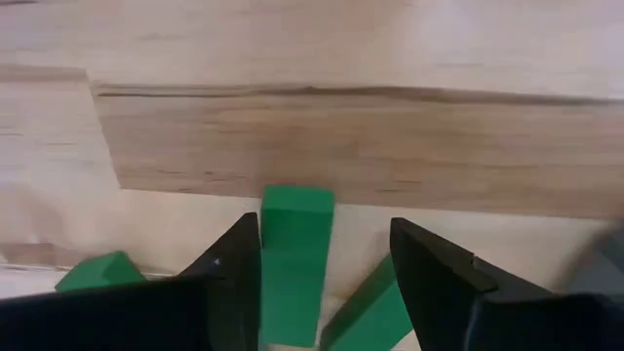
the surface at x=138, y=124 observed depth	102 mm
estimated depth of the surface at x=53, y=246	132 mm
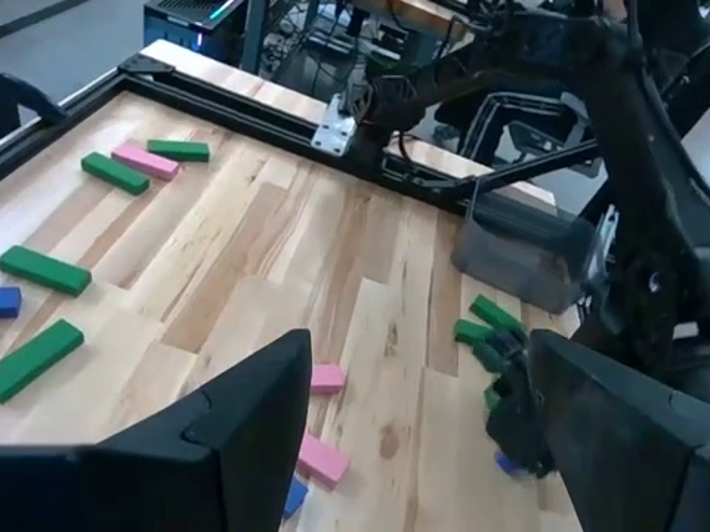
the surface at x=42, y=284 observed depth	462 mm
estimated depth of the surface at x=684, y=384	298 mm
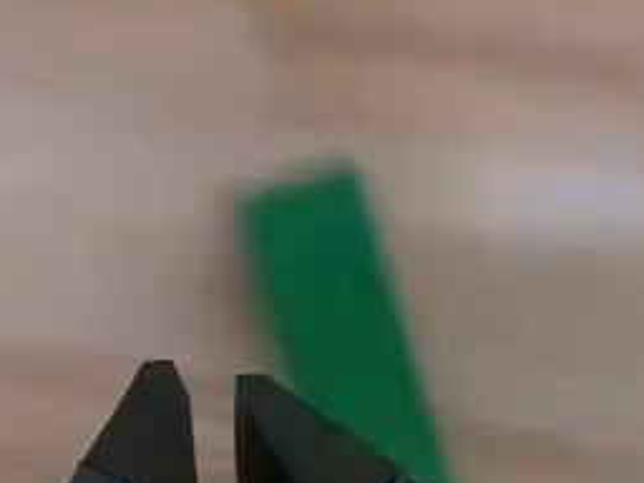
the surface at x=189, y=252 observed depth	162 mm
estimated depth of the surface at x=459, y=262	159 mm
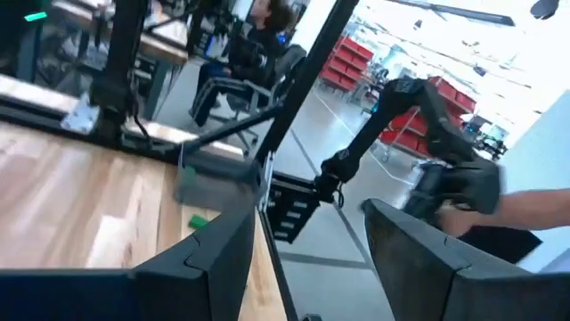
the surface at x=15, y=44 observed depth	1364 mm
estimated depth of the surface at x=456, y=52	4609 mm
